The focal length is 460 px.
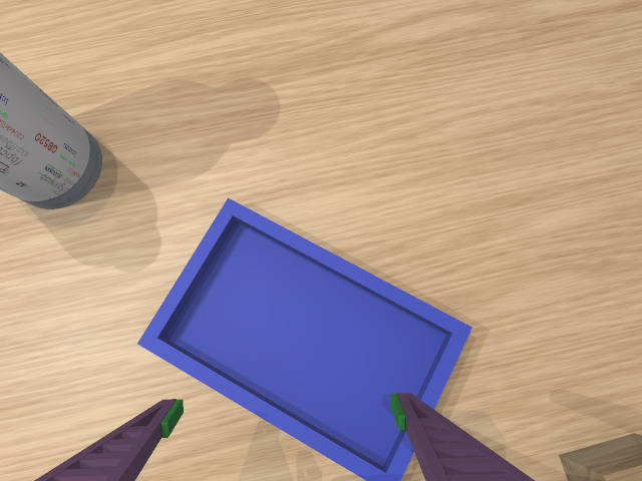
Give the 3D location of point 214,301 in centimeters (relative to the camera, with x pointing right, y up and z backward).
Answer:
(-5.9, -3.4, -25.3)

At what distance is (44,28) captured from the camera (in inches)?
11.81

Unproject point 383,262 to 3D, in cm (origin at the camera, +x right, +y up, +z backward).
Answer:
(3.5, -1.2, -25.9)

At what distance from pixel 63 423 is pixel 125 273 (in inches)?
3.32

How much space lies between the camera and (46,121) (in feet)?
0.730

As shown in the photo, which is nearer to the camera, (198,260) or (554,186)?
(198,260)

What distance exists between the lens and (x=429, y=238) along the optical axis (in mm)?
262

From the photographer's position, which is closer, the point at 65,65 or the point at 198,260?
the point at 198,260

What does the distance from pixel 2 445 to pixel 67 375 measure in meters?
0.046

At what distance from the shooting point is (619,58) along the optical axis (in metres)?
0.286

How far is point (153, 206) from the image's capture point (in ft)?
0.885

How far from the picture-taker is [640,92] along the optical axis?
28.0 centimetres

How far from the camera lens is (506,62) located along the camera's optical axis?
287 mm

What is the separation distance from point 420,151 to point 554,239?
0.091 metres

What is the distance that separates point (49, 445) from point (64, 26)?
0.841 feet

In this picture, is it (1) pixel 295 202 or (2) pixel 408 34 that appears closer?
(1) pixel 295 202

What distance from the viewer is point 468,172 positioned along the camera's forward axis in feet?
0.887
